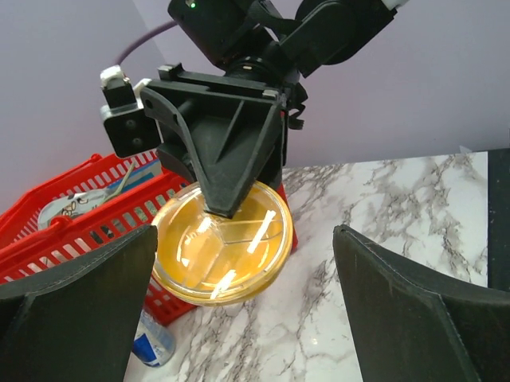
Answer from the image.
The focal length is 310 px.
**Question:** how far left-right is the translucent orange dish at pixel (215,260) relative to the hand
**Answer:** left 1.4 centimetres

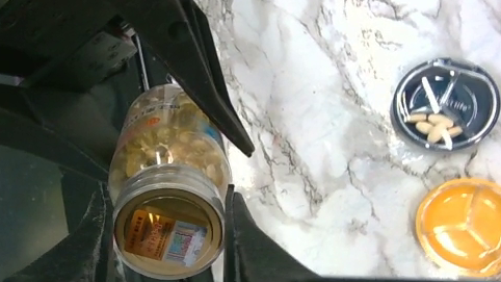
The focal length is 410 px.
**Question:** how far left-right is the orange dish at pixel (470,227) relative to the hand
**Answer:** right 22.4 centimetres

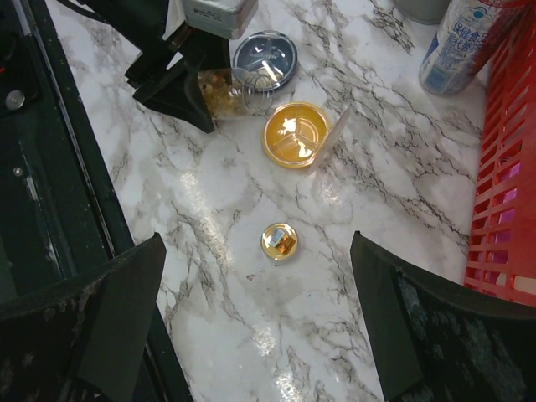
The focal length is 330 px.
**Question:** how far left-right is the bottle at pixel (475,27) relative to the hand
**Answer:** right 16.5 centimetres

